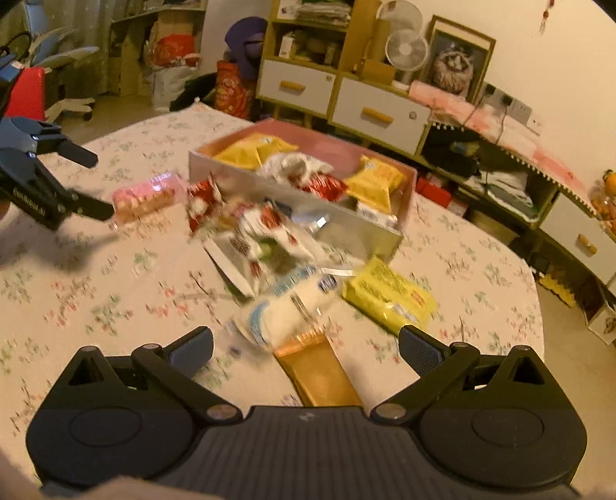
Depth estimate for the point at <384, 116>, please.
1) 10.3 inches
2) 19.7 inches
3) 37.8 inches

3

Identify the one closer to the camera: the point at <295, 37> or the gold packet located at <319, 373>.
1) the point at <295, 37>
2) the gold packet located at <319, 373>

2

Is the point at <103, 139> or the point at <223, 203> the nearer one?
1) the point at <103, 139>
2) the point at <223, 203>

2

Looking at this photo, would you say the point at <330, 72> is nearer to the camera than the point at <487, 280>?
1) Yes
2) No

2

camera to the point at <74, 276> distance pls
1) 15.3 inches
2) 4.1 inches
3) 7.9 inches

3

